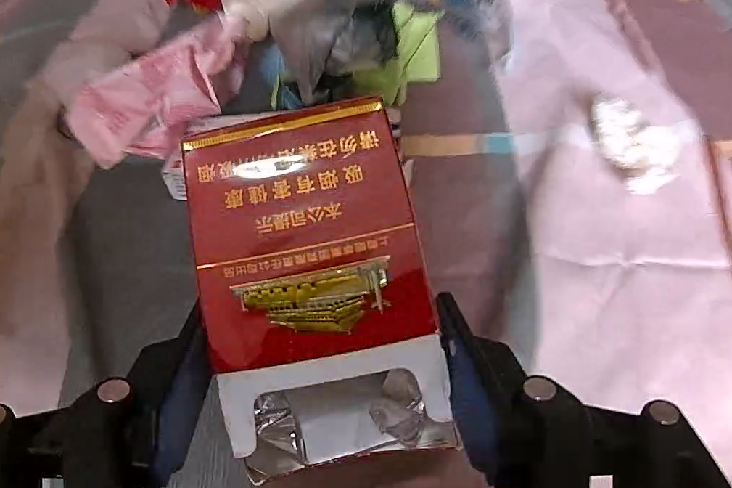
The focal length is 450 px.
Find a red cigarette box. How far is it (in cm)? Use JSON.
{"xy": [308, 258], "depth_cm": 10.3}
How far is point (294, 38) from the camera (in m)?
0.228
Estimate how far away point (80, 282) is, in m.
0.232
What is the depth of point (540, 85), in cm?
27.1
